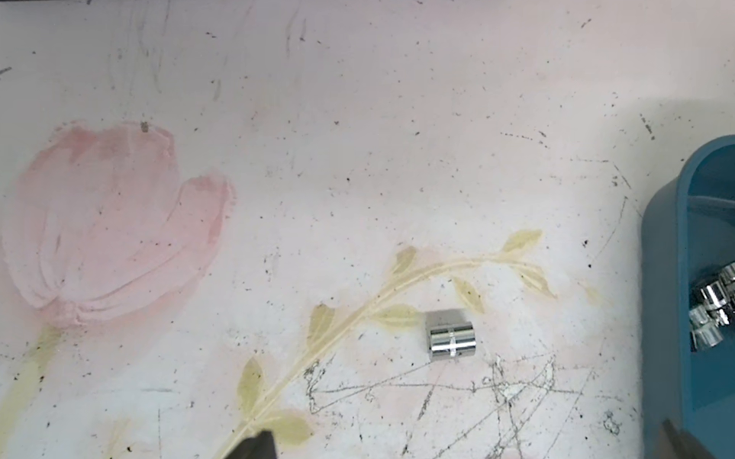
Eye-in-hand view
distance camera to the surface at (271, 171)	0.322 meters
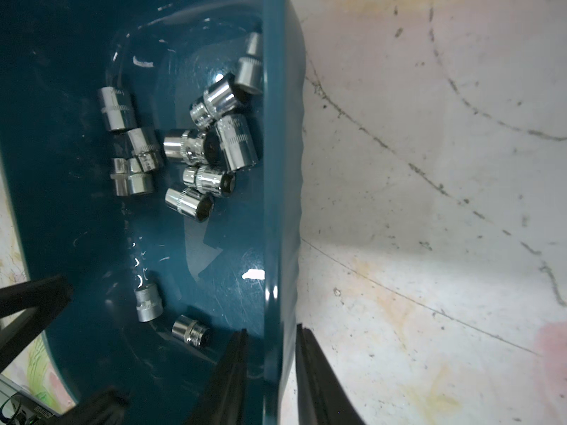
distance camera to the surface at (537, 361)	0.115 meters
